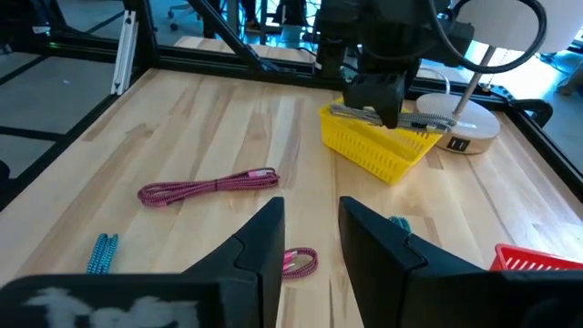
distance from camera to pixel x=205, y=120: 19 inches
pixel x=205, y=120 to pixel x=132, y=99 dist: 6 inches
farther target (pixel x=43, y=97, pixel x=148, y=253): pixel x=43, y=97
camera-nearest of pixel x=503, y=100 and pixel x=454, y=199: pixel x=454, y=199
point-to-point distance pixel x=43, y=97–pixel x=393, y=119: 94 inches
